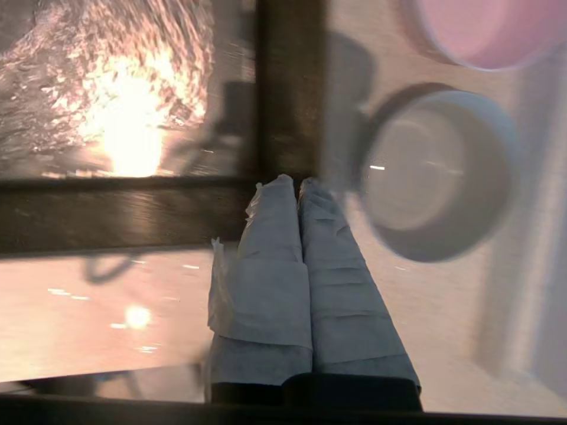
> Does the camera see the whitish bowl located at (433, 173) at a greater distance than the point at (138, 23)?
Nope.
